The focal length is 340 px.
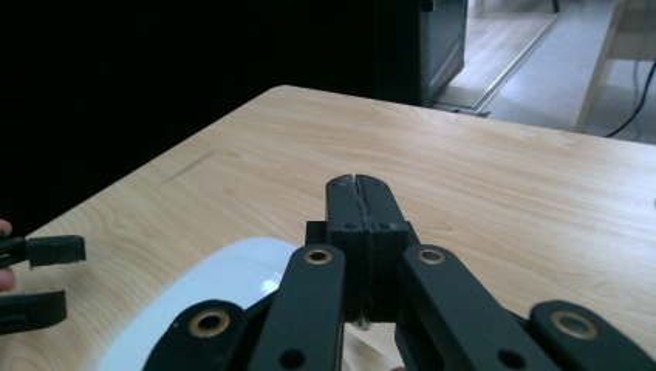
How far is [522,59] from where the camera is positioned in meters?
1.95

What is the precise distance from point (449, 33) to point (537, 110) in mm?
561

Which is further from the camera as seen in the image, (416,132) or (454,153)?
(416,132)

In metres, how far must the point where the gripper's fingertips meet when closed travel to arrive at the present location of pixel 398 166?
0.26

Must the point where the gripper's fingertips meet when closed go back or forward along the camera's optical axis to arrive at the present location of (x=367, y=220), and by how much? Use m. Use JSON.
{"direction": "back", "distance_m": 0.026}

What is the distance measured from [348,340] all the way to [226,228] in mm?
171

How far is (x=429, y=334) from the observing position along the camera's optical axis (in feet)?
0.22

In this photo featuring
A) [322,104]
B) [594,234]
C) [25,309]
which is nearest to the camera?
[25,309]

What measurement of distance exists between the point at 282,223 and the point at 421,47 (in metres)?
1.28

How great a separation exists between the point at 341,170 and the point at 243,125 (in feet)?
0.68

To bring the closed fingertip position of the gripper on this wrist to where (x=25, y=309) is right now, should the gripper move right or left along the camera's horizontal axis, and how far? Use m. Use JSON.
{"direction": "left", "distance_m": 0.200}

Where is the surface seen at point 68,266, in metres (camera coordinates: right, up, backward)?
(-0.259, -0.082, -0.334)

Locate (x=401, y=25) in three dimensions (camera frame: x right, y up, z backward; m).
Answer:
(0.288, 0.622, -1.304)

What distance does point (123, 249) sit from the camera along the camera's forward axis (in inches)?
13.31

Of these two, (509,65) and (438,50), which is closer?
(438,50)

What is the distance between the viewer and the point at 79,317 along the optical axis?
28.2 cm

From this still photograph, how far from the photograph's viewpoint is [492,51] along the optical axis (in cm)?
211.9

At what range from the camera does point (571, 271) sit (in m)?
0.23

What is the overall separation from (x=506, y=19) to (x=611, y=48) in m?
1.74

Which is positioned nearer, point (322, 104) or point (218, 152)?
point (218, 152)

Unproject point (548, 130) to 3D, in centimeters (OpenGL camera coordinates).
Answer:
(23.8, 5.9, -35.9)

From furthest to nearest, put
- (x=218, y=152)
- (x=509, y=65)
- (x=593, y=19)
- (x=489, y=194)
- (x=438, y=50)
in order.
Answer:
(x=593, y=19) > (x=509, y=65) > (x=438, y=50) > (x=218, y=152) > (x=489, y=194)

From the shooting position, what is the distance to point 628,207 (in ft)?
0.87

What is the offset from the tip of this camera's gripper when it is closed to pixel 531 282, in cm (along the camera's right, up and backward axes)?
(13.3, -6.1, -11.9)

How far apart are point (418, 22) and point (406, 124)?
3.481 feet

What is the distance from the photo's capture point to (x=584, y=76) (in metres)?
1.68

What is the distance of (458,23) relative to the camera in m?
1.75
